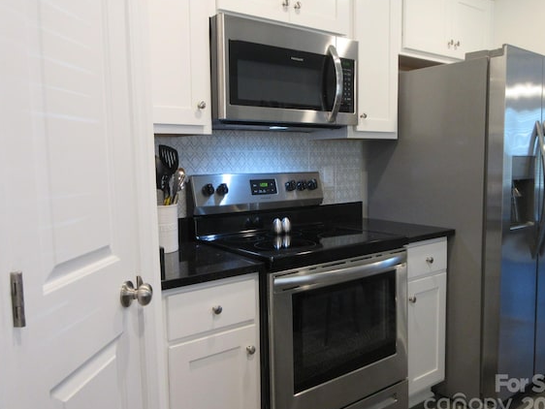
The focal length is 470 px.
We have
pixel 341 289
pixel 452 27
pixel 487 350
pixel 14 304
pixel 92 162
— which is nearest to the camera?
pixel 14 304

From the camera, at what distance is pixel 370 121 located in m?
2.38

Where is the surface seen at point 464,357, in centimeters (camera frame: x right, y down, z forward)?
(95, 76, 234)

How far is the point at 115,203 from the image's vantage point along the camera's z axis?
3.62ft

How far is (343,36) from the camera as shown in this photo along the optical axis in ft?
7.32

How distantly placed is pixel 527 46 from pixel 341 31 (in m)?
1.35

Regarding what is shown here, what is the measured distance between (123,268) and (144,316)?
0.16 m

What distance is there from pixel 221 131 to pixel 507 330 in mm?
1672

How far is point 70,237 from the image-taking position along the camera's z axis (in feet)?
3.09

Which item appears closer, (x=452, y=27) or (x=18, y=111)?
(x=18, y=111)

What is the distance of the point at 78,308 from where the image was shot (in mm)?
967

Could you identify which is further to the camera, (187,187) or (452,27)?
(452,27)

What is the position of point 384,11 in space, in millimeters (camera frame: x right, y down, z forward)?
(562, -970, 2355)

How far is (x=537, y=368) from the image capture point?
247cm

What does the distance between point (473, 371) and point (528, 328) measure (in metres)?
0.38

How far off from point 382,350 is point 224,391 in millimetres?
762

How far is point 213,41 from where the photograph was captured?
1837 millimetres

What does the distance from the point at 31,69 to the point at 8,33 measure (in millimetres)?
79

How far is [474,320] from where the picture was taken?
7.46 ft

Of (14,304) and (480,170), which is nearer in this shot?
(14,304)

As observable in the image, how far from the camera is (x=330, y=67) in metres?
2.12

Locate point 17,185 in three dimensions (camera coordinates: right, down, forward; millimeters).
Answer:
(-407, -30, 770)

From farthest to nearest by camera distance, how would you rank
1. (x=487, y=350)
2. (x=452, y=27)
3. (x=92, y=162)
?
(x=452, y=27) > (x=487, y=350) > (x=92, y=162)
